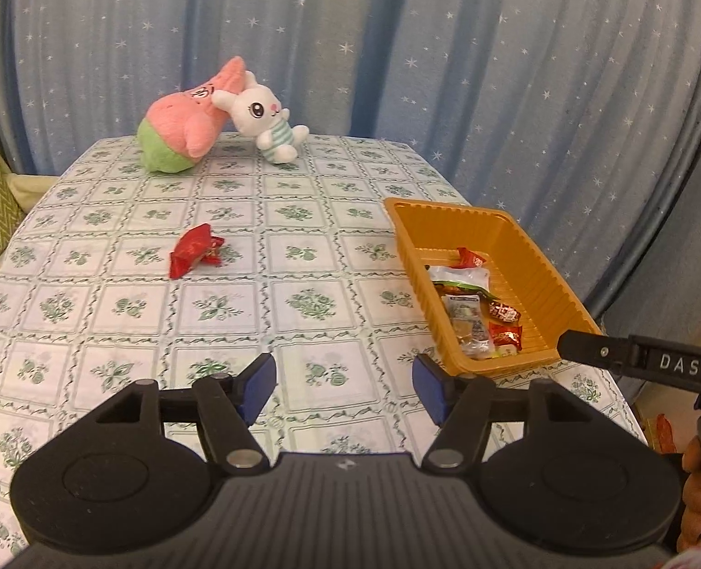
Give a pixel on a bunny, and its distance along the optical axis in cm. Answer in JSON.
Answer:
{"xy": [263, 117], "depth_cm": 53.3}

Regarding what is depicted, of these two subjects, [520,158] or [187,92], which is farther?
[520,158]

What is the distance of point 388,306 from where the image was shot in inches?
15.36

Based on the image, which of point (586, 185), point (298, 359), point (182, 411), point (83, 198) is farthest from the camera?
point (586, 185)

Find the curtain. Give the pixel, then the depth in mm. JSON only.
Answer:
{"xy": [493, 78], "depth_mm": 742}

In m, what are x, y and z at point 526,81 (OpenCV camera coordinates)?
(0.479, -0.546, 0.723)

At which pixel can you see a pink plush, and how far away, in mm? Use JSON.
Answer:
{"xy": [185, 129], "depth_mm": 458}

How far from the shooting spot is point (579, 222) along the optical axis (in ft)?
3.440

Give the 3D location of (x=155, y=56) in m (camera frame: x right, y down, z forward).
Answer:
(-0.524, -0.612, 0.664)

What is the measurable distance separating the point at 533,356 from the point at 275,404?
0.236m

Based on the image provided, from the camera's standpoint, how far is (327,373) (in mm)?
310

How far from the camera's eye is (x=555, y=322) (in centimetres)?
37.7

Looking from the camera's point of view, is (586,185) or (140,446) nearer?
(140,446)

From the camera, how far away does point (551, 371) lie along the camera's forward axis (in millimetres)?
353

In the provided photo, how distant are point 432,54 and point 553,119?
380 millimetres

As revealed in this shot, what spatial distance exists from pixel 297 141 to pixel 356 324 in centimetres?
42.6

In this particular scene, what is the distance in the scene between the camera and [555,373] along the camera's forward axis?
35.2 centimetres

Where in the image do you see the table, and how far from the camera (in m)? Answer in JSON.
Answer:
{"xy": [102, 317], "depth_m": 0.294}

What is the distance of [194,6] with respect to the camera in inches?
24.48

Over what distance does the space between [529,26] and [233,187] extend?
0.839m

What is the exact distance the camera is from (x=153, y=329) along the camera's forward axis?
0.990 feet
